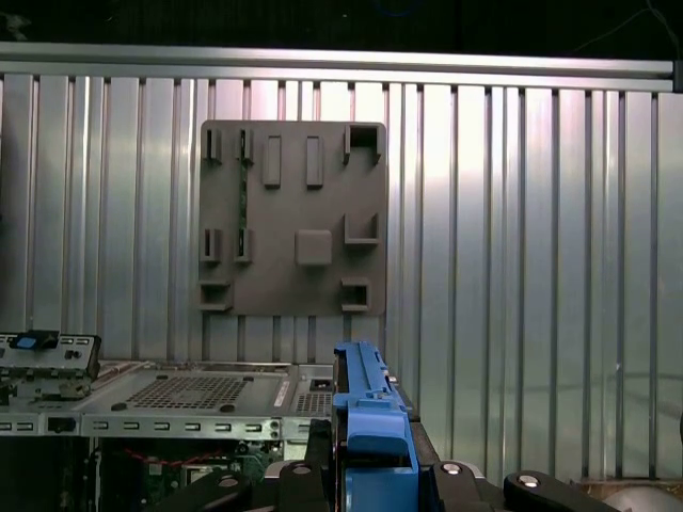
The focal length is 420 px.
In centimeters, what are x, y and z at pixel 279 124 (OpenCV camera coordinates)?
(-7.0, -15.3, 46.9)

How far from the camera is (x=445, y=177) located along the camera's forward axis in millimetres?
485

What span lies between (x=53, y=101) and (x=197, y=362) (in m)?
0.34

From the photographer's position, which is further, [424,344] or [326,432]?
[424,344]

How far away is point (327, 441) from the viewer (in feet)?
0.42

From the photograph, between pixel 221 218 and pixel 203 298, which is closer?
pixel 203 298

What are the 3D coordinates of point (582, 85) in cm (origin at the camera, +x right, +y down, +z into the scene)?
(28.2, -20.6, 49.0)

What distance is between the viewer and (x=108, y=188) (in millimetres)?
473

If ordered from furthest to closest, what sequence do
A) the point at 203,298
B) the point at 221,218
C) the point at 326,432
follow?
the point at 221,218 → the point at 203,298 → the point at 326,432

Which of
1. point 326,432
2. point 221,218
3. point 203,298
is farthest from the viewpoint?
point 221,218

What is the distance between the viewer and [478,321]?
1.585 ft

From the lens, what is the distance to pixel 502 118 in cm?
48.9

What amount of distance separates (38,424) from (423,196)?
40.8cm

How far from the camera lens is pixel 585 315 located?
487 millimetres

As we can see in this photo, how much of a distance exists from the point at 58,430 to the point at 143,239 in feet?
0.75

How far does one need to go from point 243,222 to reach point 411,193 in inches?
7.52

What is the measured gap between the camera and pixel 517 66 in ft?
1.60

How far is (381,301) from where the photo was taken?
0.47 m

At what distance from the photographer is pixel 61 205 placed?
0.47 m

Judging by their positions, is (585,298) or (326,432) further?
(585,298)

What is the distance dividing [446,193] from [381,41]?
3.366ft

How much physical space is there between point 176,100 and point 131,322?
25.7 cm

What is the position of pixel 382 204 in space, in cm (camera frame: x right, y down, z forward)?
(4.5, -6.4, 47.2)
